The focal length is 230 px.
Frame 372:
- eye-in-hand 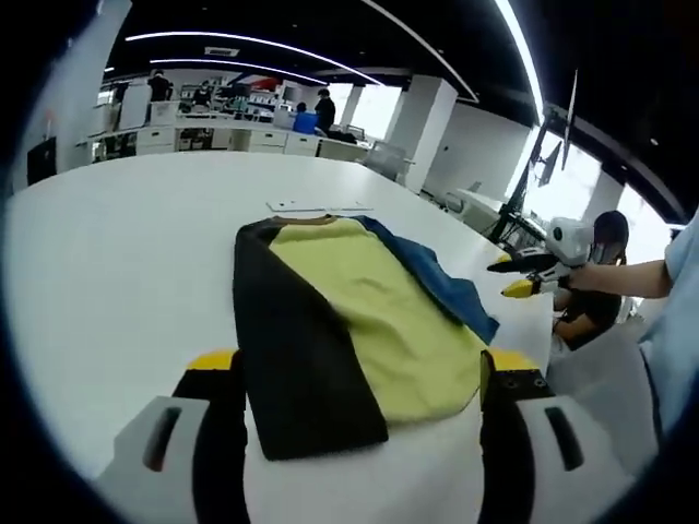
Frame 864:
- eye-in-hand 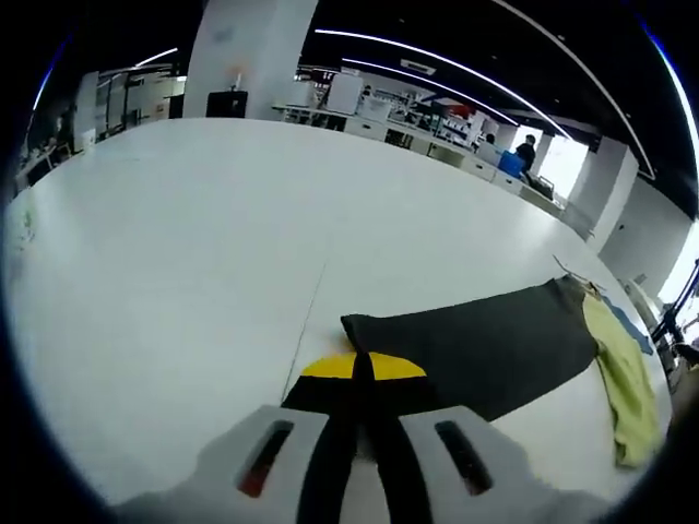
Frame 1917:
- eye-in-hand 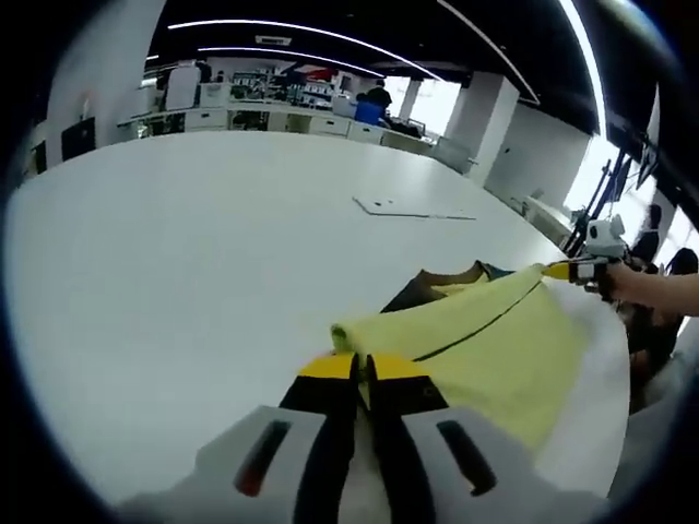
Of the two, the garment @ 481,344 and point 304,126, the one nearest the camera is the garment @ 481,344.
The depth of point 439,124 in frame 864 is 5043 mm.
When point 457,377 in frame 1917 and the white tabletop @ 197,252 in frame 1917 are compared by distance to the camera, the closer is point 457,377 in frame 1917.
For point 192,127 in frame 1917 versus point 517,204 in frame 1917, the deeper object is point 517,204 in frame 1917.
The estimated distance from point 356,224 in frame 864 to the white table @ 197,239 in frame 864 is 177 mm.
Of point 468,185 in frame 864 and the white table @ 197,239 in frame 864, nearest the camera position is the white table @ 197,239 in frame 864.
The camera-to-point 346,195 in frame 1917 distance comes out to 368 mm.
